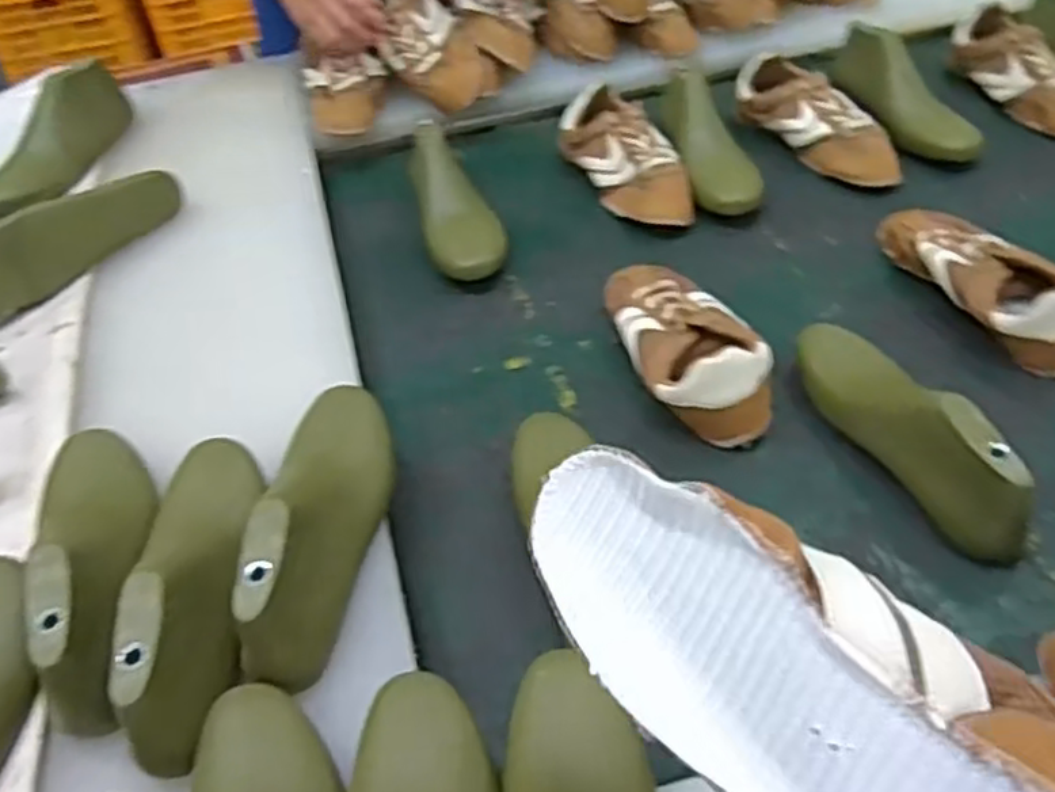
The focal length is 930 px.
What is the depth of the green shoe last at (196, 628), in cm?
60.1
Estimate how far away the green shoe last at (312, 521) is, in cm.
63.6
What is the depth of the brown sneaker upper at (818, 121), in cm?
105.3
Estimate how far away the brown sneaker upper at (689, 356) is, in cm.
81.6
